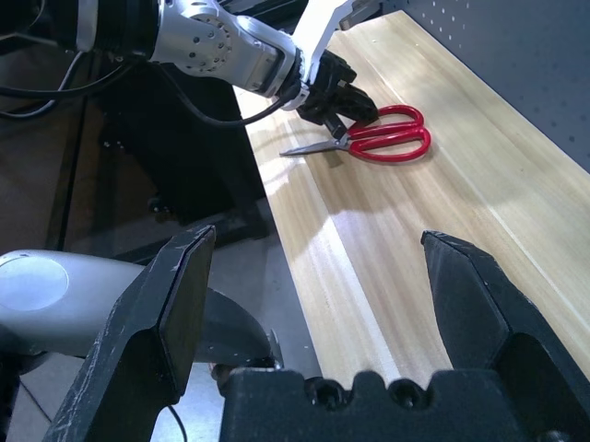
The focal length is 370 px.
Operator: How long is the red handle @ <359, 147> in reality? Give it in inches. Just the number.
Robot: 3.1
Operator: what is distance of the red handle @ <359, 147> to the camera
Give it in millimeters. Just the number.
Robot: 401
